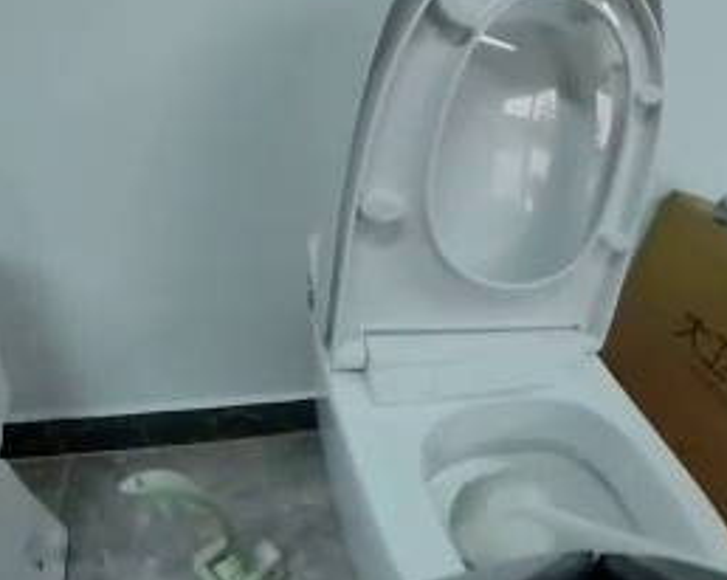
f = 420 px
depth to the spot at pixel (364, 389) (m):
0.48
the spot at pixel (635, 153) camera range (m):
0.45
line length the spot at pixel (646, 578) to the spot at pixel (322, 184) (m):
0.70
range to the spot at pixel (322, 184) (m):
0.72
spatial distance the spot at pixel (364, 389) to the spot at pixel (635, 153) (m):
0.43
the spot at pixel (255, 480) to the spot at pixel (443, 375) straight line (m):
0.57
